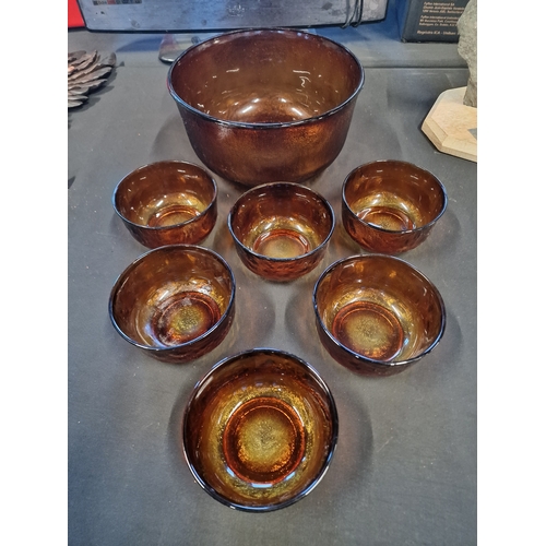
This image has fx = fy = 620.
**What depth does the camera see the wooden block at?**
Approx. 71.7 cm

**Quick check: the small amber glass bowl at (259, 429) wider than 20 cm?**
No

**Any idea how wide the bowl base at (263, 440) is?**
Approx. 6.8 cm

